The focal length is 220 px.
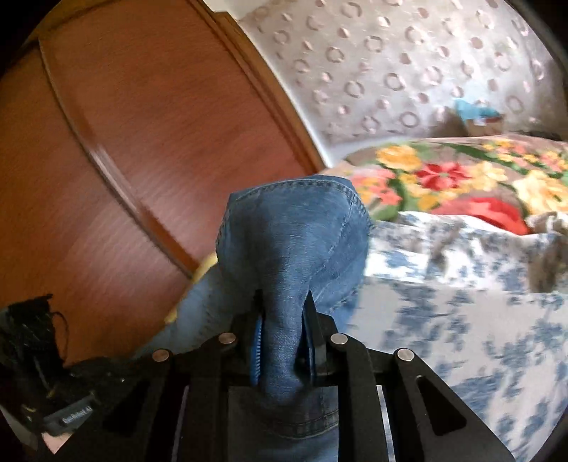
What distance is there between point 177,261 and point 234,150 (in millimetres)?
405

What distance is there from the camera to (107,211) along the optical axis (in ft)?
1.453

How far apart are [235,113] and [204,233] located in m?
0.442

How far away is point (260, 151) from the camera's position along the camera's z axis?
0.764 metres

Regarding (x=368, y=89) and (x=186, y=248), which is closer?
(x=186, y=248)

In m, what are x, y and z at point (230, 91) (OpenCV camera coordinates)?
(-0.182, -0.553, 0.654)

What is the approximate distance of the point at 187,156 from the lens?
1.881 feet

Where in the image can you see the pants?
(291, 242)

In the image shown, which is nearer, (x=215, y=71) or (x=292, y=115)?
(x=215, y=71)

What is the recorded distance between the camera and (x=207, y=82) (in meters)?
0.587

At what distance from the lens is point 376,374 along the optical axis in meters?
0.062

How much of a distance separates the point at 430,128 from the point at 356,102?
58.5 cm

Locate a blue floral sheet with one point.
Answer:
(462, 313)

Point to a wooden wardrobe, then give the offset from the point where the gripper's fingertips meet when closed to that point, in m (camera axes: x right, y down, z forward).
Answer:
(124,142), offset (-0.416, -0.305, 0.306)

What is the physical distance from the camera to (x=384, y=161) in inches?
31.47

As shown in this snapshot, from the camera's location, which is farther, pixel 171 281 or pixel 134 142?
pixel 171 281

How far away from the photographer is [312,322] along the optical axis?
0.085m

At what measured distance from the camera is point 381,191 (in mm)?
669

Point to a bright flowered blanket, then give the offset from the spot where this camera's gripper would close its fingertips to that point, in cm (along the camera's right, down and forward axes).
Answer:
(462, 178), offset (61.3, -25.7, 40.4)

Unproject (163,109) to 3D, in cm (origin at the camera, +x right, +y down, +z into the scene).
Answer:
(-34.7, -39.7, 49.7)

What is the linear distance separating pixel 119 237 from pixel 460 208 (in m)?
0.944
